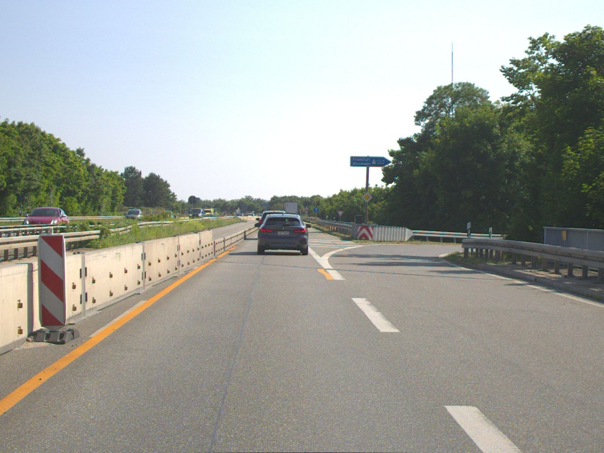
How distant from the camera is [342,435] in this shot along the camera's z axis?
867 centimetres

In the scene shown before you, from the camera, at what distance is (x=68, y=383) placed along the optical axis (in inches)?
434

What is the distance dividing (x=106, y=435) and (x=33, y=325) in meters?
5.54

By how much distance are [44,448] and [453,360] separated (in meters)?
5.81

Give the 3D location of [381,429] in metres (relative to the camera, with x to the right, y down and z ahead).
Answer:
(0.55, 1.40, 8.98)

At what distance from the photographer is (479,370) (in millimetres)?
12262

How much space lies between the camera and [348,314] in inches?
725

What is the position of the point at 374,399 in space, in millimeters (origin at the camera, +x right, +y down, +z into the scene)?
(578, 1373, 10349)

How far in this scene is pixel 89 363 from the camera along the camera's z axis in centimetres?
1252

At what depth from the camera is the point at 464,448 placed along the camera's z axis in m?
8.19

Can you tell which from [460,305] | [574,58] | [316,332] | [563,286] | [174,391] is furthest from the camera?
[574,58]

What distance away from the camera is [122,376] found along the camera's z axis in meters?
11.5

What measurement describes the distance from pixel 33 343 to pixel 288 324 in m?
3.99

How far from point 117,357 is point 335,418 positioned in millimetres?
4277

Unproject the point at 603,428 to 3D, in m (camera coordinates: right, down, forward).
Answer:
(2.11, 1.40, 9.07)

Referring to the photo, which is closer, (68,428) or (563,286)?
(68,428)

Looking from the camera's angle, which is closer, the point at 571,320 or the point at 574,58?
the point at 571,320

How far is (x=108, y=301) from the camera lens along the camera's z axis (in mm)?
17874

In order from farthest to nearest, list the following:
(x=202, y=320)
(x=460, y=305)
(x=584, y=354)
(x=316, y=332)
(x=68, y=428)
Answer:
(x=460, y=305)
(x=202, y=320)
(x=316, y=332)
(x=584, y=354)
(x=68, y=428)

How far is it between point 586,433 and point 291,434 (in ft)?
6.69

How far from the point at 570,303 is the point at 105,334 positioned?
29.1 feet

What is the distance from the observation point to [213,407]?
9.83 m

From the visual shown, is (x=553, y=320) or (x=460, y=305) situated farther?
(x=460, y=305)
